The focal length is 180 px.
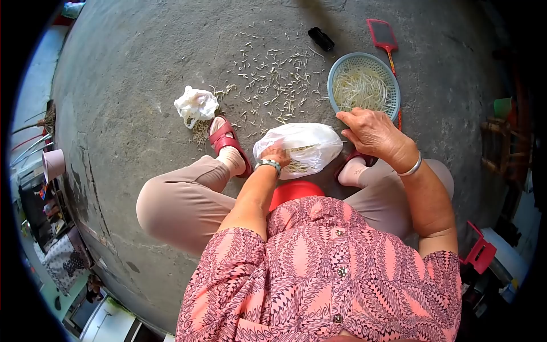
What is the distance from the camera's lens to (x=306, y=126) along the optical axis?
582 millimetres

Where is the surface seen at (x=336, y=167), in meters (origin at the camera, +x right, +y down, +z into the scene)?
(0.228, 0.001, 0.674)

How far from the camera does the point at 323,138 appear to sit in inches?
23.04

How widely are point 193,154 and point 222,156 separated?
0.716ft

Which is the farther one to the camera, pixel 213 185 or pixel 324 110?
pixel 324 110

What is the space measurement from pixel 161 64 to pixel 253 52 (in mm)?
458

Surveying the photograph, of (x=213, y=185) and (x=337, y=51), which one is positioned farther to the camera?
(x=337, y=51)

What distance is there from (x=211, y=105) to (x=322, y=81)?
0.43 metres

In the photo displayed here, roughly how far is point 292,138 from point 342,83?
29.1 cm

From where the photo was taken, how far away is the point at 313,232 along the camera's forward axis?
0.24m

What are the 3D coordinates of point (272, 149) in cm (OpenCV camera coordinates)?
(-2.0, -5.5, 54.2)

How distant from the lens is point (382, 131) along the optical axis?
0.811 ft

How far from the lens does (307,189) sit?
64.9cm

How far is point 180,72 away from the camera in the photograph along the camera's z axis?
1.932 feet

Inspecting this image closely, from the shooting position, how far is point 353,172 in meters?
0.58

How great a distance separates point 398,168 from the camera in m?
0.23

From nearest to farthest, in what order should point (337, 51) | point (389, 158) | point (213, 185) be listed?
1. point (389, 158)
2. point (213, 185)
3. point (337, 51)

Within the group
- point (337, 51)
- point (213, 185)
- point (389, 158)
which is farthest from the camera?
point (337, 51)

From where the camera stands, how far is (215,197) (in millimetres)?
333

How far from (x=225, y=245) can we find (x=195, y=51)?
0.75 metres

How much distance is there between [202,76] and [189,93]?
10.2cm

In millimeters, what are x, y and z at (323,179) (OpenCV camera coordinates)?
(185, 52, 716)
